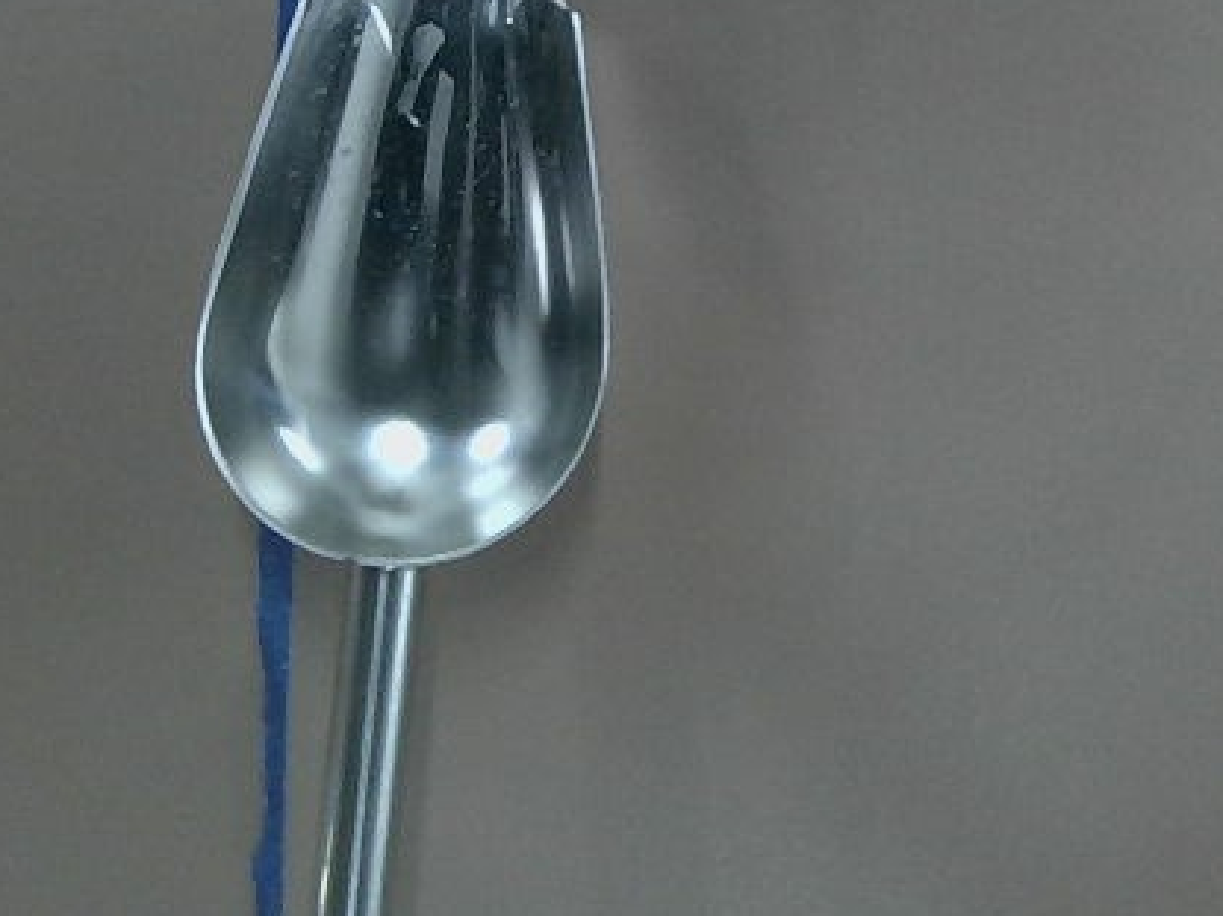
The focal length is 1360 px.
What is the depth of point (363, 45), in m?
0.34
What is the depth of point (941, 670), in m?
0.35
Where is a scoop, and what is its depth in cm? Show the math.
Position in the image: (399, 372)
Edge pixels: (222, 471), (570, 471)
Apparent span = 570 - 222 = 348 px
Real span ≈ 8.3 cm
Distance = focal length · real span / apparent span = 1360 · 8.3 / 348 = 32.4 cm
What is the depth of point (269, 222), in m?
0.34
